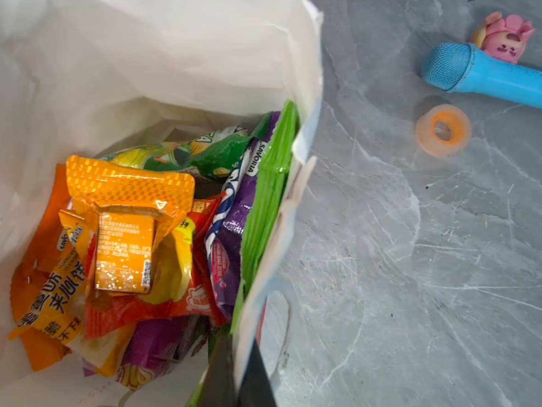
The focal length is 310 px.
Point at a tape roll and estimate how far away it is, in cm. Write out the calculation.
Position in the image: (445, 116)
Edges: (429, 111), (458, 151)
Size in pixels = √((458 - 429)² + (151 - 111)²) = 49 px
Physical size ≈ 5.1 cm
Depth = focal length · physical size / size in pixels = 310 · 5.1 / 49 = 32.3 cm
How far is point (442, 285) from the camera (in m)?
0.326
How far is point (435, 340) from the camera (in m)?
0.317
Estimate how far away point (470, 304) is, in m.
0.321
